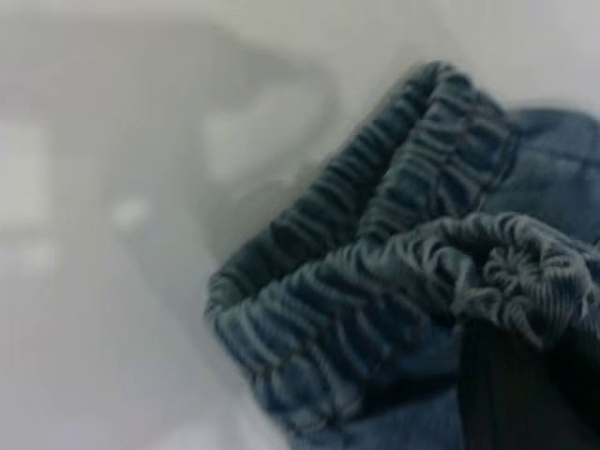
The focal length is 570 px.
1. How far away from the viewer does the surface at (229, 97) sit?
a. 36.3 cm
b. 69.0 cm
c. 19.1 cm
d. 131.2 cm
c
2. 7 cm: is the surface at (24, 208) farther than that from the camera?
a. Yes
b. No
a
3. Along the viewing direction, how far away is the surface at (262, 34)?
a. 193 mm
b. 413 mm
a
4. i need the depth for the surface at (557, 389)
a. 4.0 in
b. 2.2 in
a
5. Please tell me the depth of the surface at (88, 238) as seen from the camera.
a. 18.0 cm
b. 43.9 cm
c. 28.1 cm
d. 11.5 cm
a
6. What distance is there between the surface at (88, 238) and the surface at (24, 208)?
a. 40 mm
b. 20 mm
b
